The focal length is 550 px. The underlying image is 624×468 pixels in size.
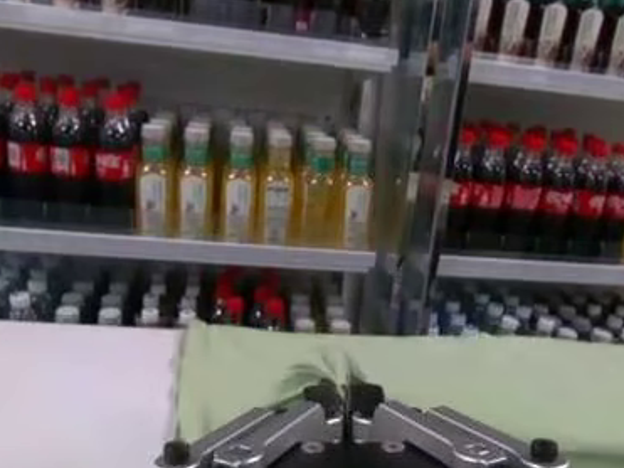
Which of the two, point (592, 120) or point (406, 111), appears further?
point (592, 120)

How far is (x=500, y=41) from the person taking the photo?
3.367 feet

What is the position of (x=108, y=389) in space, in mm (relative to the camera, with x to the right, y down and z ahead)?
(-140, 107, 374)

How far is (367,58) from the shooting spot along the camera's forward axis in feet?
3.131

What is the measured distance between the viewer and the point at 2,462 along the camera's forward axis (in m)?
0.298

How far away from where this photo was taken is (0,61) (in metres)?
1.171

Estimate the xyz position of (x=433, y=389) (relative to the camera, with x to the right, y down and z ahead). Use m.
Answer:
(0.092, 0.118, 0.414)

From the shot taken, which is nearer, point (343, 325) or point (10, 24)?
point (10, 24)

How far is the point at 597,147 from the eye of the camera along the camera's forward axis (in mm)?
1094

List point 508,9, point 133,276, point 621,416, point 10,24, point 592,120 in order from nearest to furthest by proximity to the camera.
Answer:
1. point 621,416
2. point 10,24
3. point 508,9
4. point 133,276
5. point 592,120

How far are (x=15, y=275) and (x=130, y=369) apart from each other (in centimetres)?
80.6

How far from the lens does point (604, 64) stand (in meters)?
1.072

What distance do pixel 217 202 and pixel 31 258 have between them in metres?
0.440

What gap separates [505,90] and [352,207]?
57.2 cm

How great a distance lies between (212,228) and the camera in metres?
1.008

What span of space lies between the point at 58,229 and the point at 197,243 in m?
0.238

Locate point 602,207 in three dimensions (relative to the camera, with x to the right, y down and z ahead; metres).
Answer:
(0.585, -0.052, 1.107)

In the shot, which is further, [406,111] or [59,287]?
[59,287]

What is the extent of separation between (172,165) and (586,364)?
0.736 m

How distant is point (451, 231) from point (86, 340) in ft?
2.588

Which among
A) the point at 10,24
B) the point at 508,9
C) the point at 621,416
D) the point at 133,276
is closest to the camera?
the point at 621,416

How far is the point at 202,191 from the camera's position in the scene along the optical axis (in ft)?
3.199

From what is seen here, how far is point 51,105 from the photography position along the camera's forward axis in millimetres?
931
